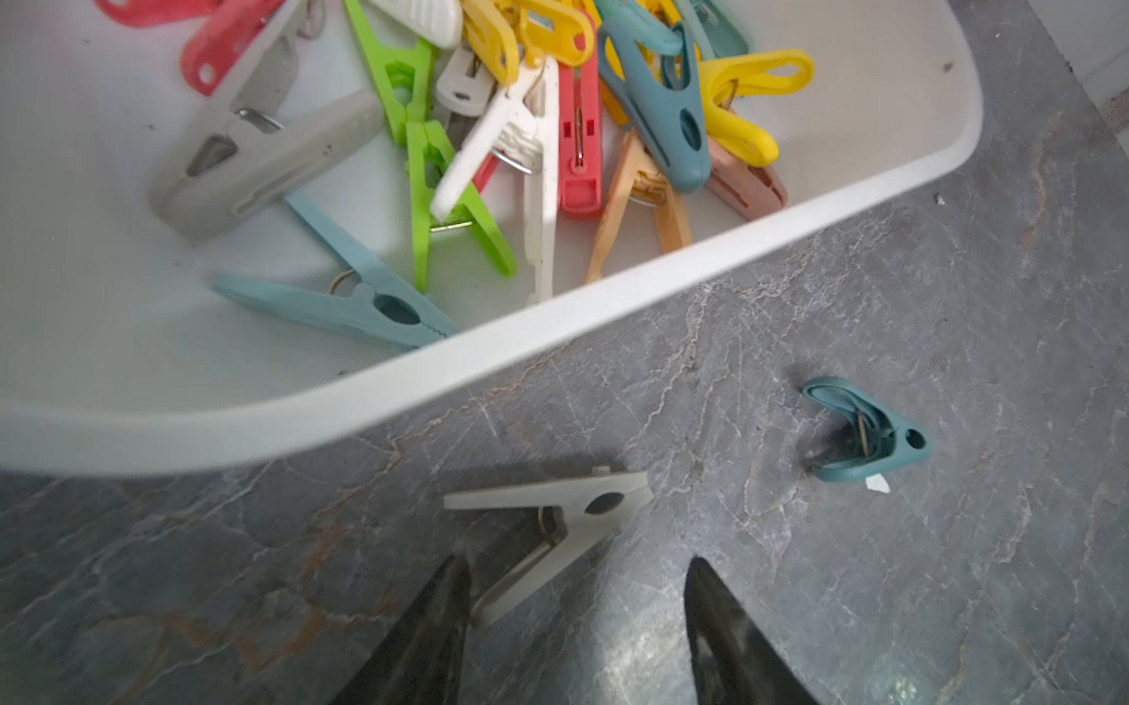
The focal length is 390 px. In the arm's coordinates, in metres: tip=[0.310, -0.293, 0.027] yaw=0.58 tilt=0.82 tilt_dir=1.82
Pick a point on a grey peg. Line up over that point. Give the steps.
Grey peg: at (577, 526)
Where the gripper would land: (559, 561)
Error right in the image: about 0.004 m
Error up in the image: about 0.008 m
Image right, in the arm's axes = (cos(yaw), sin(yaw)) = (cos(0.58), sin(0.58)) = (0.836, 0.548)
Image up, in the arm's axes = (-sin(yaw), cos(yaw)) = (-0.548, 0.836)
Move = error right * image right + error up * image up = 0.004 * (0.836, 0.548) + 0.008 * (-0.548, 0.836) = (-0.001, 0.009) m
New position = tip + move = (0.310, -0.293) + (-0.001, 0.009) = (0.309, -0.284) m
Length of the move = sqrt((-0.001)^2 + 0.009^2) = 0.009 m
Lined up before moving (within 0.02 m)? 0.009 < 0.02, so yes
